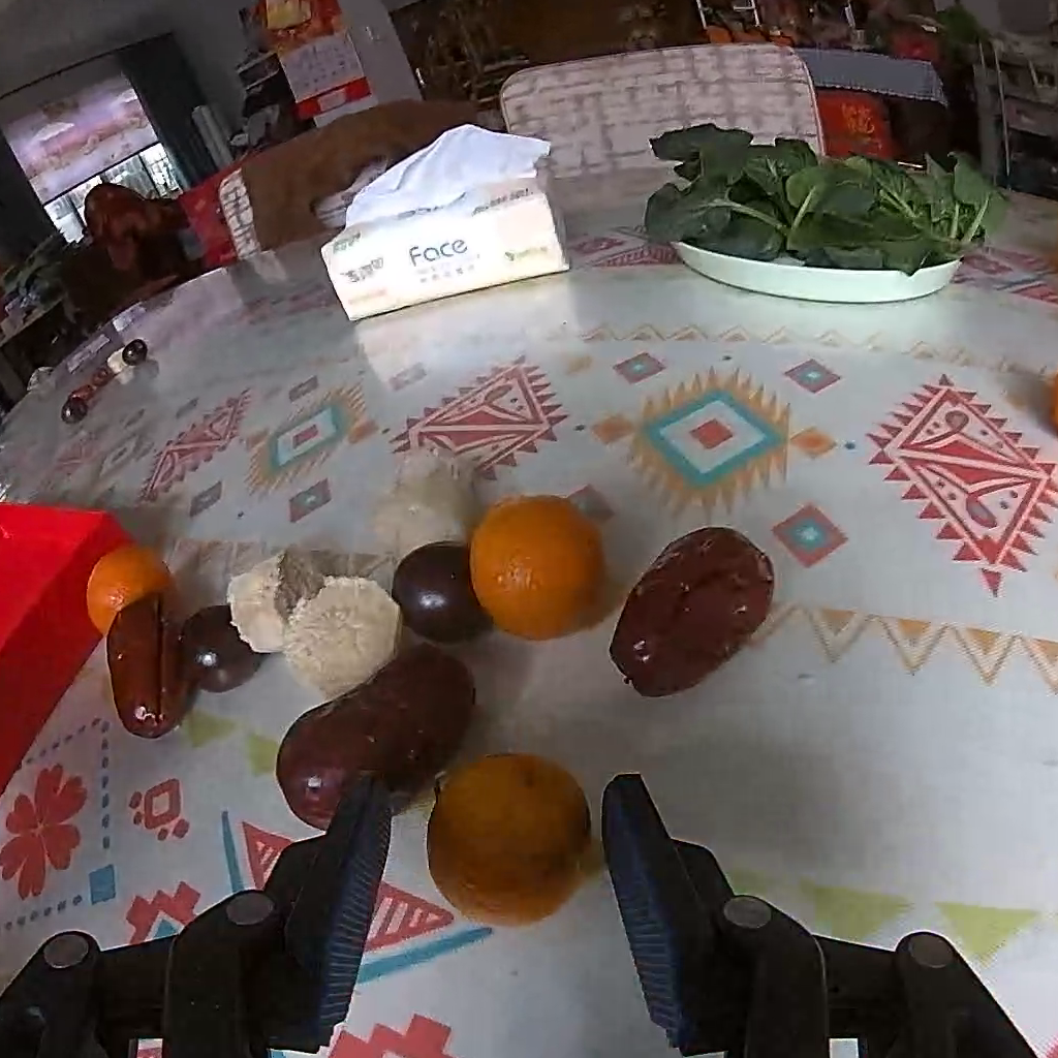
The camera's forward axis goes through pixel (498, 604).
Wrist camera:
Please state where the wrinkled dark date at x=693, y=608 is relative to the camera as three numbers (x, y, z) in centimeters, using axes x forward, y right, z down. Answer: (13.2, 4.4, -0.4)
